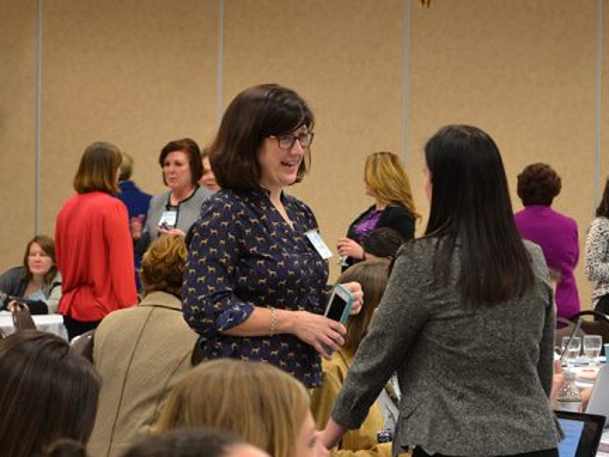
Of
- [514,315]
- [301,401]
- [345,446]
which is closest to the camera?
[301,401]

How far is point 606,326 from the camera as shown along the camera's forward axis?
982cm

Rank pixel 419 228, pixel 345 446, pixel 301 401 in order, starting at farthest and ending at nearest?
pixel 419 228, pixel 345 446, pixel 301 401

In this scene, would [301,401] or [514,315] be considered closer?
[301,401]

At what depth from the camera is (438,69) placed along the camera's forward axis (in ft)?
51.8

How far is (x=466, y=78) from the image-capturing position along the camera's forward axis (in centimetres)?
1566

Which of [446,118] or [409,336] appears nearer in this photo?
[409,336]

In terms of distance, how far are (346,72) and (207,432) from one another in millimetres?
14181

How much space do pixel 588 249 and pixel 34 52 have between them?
674cm

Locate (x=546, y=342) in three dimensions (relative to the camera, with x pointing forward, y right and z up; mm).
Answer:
(4614, 564, -266)

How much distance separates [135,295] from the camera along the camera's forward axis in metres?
10.5

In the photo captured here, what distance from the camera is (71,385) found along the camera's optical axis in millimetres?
3539

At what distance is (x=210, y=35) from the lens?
54.5ft

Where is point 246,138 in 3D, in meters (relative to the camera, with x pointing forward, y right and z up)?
(4.91, -0.14, 0.22)

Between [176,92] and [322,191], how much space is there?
155cm

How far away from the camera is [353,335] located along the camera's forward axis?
5.77 metres

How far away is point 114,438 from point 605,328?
438cm

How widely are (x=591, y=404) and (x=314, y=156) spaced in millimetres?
10361

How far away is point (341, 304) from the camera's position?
16.7 feet

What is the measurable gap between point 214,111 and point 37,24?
1.77 meters

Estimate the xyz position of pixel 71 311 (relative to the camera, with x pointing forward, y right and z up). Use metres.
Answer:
(10.42, -1.24, -0.44)

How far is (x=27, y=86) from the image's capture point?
16991mm

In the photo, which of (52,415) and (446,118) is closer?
(52,415)
